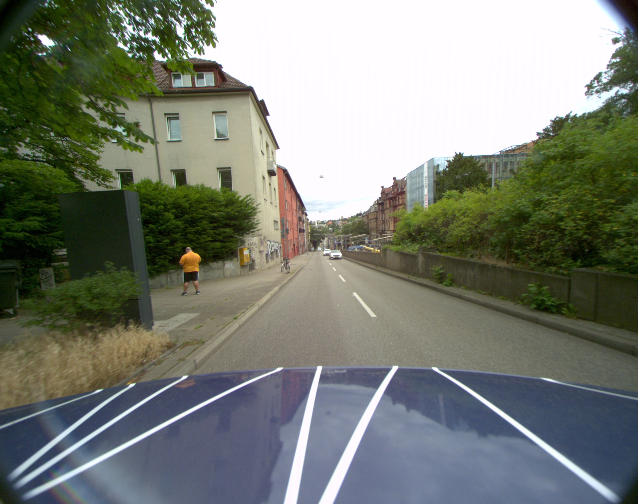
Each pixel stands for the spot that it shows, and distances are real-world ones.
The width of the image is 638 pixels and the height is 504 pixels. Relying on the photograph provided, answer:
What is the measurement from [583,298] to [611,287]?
0.46m

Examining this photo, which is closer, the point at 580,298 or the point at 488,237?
the point at 580,298

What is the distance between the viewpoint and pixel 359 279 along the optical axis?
41.9ft

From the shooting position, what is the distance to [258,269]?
15486 millimetres

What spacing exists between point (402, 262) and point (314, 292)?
234 inches

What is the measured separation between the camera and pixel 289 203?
34.2 m

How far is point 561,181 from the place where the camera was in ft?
16.3

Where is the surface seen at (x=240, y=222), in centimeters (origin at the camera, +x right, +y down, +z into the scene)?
(-424, -170, 1198)

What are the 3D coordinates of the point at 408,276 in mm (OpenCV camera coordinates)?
(4553, 1148, 11494)

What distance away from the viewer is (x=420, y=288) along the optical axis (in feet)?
30.0

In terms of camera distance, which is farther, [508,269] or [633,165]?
[508,269]

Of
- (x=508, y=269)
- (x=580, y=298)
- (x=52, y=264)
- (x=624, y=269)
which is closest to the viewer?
(x=624, y=269)

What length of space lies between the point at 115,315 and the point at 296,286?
8.05 meters

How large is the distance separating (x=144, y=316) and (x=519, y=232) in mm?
8471

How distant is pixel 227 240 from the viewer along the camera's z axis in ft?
39.0

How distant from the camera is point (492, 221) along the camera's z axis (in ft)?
21.3

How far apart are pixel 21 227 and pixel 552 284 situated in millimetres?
12238

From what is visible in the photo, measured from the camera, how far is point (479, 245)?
8.03 meters

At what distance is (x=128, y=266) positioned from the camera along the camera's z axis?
12.8 ft

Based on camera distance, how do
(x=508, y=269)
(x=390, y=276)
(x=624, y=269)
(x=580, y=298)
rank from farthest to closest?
1. (x=390, y=276)
2. (x=508, y=269)
3. (x=580, y=298)
4. (x=624, y=269)

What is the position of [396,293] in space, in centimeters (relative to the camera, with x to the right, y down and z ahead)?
(284, 146, 833)

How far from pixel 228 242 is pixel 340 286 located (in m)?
6.20

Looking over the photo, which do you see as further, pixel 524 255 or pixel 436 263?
pixel 436 263
